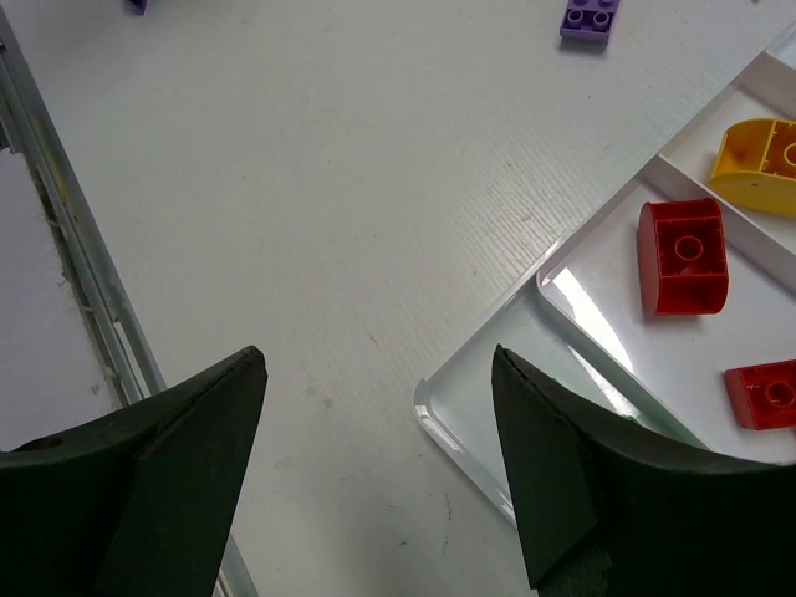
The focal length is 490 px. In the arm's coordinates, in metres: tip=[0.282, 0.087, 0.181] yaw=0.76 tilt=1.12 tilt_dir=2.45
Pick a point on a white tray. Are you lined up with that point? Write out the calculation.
White tray: pixel (454, 397)
Going straight down, the gripper lands at: (452, 388)
Gap right in the picture ≈ 0.002 m
Gap up in the picture ≈ -0.006 m
Picture right, in the arm's axes = (cos(yaw), sin(yaw)) = (cos(0.76), sin(0.76)) = (0.725, 0.689)
Picture up, in the arm's axes = (-sin(yaw), cos(yaw)) = (-0.689, 0.725)
Move = gap right · picture right + gap up · picture up = 0.002 · (0.725, 0.689) + (-0.006) · (-0.689, 0.725) = (0.006, -0.003) m
Goal = tip + move = (0.282, 0.087) + (0.006, -0.003) = (0.288, 0.084) m
Distance to move = √(0.006² + (-0.003)²) = 0.007 m
Lined up (within 0.02 m)? 0.007 < 0.02, so yes
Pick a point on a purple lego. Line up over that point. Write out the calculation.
Purple lego: pixel (587, 18)
Going straight down, the gripper lands at: (452, 388)
Gap right in the picture ≈ 0.097 m
Gap up in the picture ≈ 0.238 m
Picture right, in the arm's axes = (cos(yaw), sin(yaw)) = (cos(0.76), sin(0.76)) = (0.725, 0.689)
Picture up, in the arm's axes = (-sin(yaw), cos(yaw)) = (-0.689, 0.725)
Move = gap right · picture right + gap up · picture up = 0.097 · (0.725, 0.689) + 0.238 · (-0.689, 0.725) = (-0.094, 0.239) m
Goal = tip + move = (0.282, 0.087) + (-0.094, 0.239) = (0.188, 0.326) m
Distance to move = √((-0.094)² + 0.239²) = 0.257 m
Lined up to begin with (within 0.02 m)? 0.257 ≥ 0.02, so no
